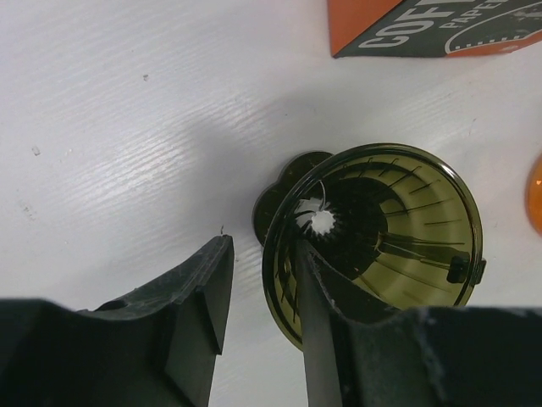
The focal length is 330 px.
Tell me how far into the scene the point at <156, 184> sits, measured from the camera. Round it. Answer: Around 20 cm.
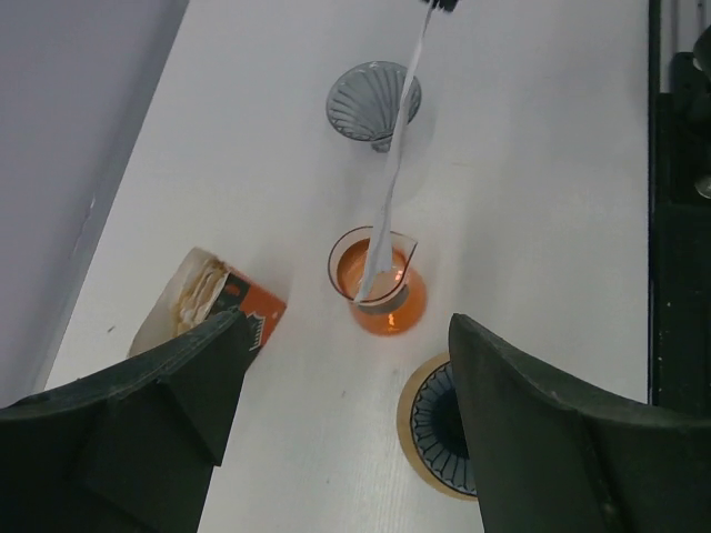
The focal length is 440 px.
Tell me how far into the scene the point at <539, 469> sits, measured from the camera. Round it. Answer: Around 7 cm.
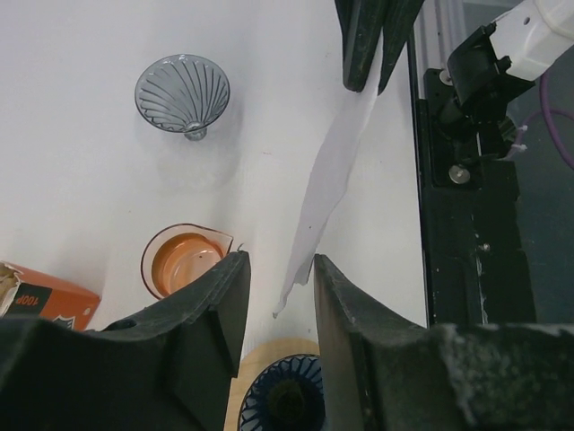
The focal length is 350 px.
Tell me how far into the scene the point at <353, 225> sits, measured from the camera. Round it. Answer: Around 46 cm.
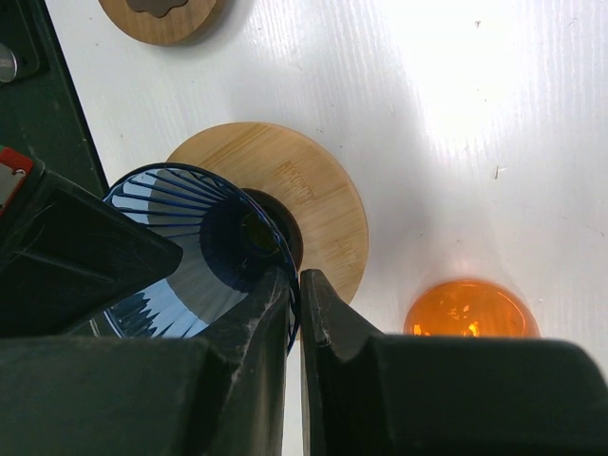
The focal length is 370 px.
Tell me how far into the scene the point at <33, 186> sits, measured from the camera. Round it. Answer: Around 10 cm.
